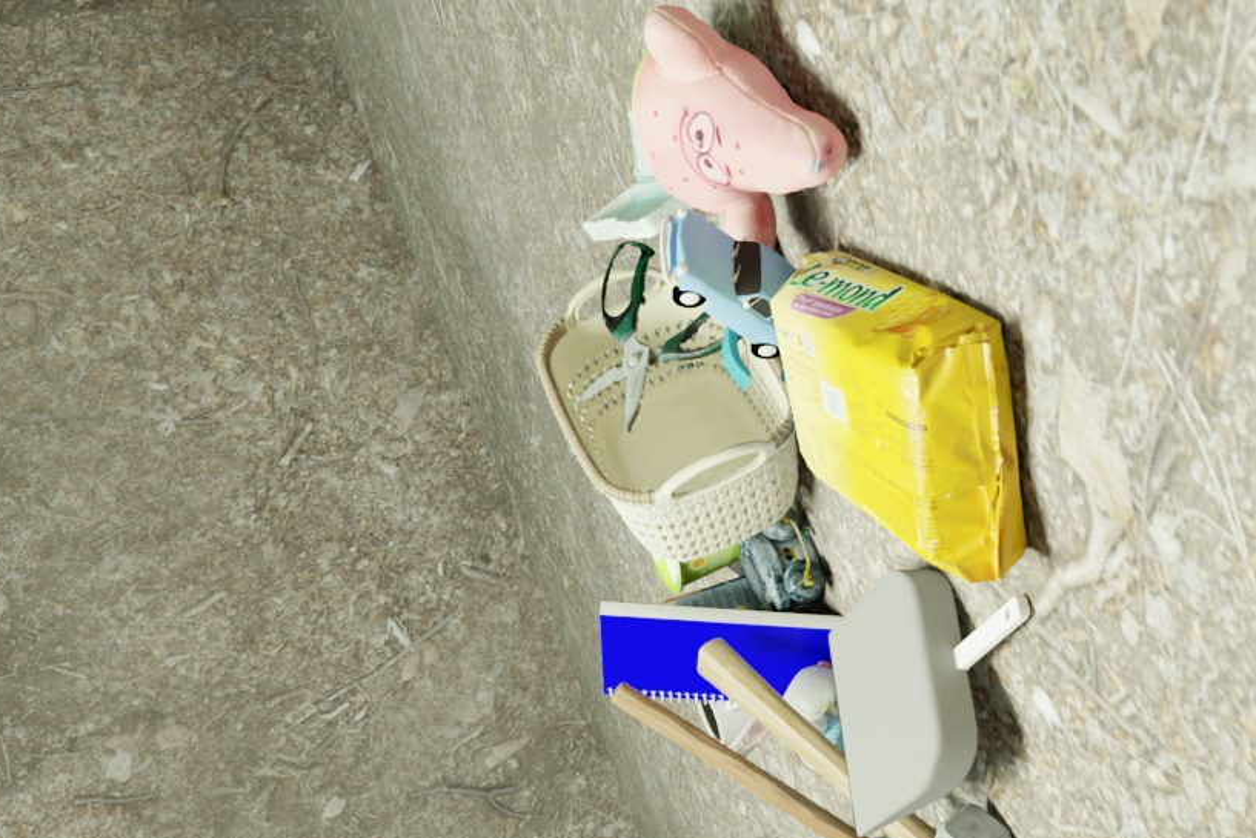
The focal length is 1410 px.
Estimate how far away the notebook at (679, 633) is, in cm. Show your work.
Edge pixels: (600, 646), (833, 660)
True span ≈ 21.3 cm
Apparent span = √((833 − 600)² + (660 − 646)²) = 233 px
Distance from the camera = focal length × true span / apparent span = 1410 × 21.3 / 233 = 128.9 cm
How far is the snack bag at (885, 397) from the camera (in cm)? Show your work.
Edge pixels: (807, 256), (1002, 577)
True span ≈ 23.7 cm
Apparent span = √((1002 − 807)² + (577 − 256)²) = 376 px
Distance from the camera = focal length × true span / apparent span = 1410 × 23.7 / 376 = 88.9 cm
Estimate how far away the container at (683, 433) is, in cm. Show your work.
Edge pixels: (577, 292), (767, 527)
True span ≈ 25.4 cm
Apparent span = √((767 − 577)² + (527 − 292)²) = 302 px
Distance from the camera = focal length × true span / apparent span = 1410 × 25.4 / 302 = 118.6 cm
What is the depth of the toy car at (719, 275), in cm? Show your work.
Edge pixels: (671, 217), (773, 356)
True span ≈ 11.8 cm
Apparent span = √((773 − 671)² + (356 − 217)²) = 172 px
Distance from the camera = focal length × true span / apparent span = 1410 × 11.8 / 172 = 96.7 cm
